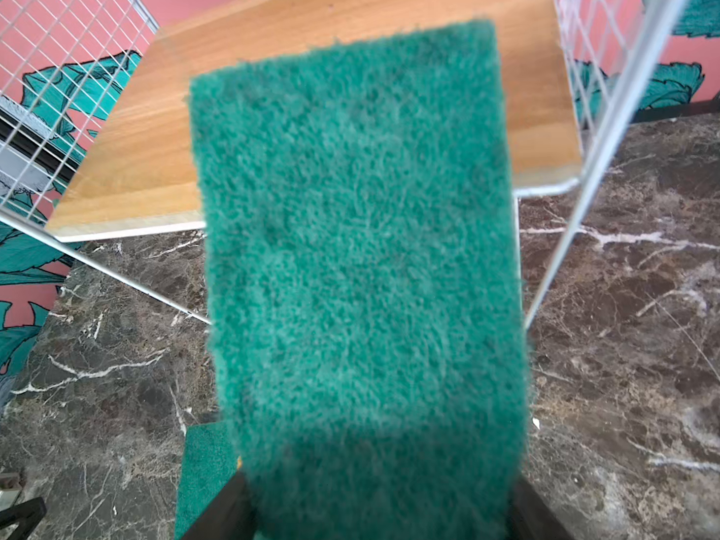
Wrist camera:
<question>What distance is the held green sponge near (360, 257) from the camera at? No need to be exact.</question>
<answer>The camera is 3 inches from the held green sponge near (360, 257).</answer>
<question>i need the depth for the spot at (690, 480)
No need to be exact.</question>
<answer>That's 10 inches.</answer>
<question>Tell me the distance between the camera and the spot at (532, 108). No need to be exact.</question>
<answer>Roughly 5 inches.</answer>
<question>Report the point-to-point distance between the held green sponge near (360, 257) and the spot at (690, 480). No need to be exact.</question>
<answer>Around 14 inches, point to point.</answer>
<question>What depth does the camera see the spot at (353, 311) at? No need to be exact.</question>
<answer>Looks like 3 inches.</answer>
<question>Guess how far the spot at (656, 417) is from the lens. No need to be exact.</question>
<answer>11 inches or so.</answer>
